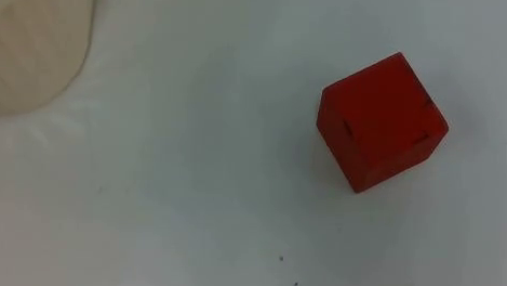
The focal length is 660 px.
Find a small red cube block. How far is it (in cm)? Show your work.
Pixel: (381, 124)
Edges: (331, 149), (427, 94)
Size in the image = sqrt((427 - 331)^2 + (149 - 94)^2) = 111 px
Actual size: about 6.3 cm
Depth = focal length * actual size / size in the image = 660 * 6.3 / 111 = 37.5 cm
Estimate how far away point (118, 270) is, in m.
0.373
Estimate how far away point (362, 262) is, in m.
0.375
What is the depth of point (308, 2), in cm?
42.8
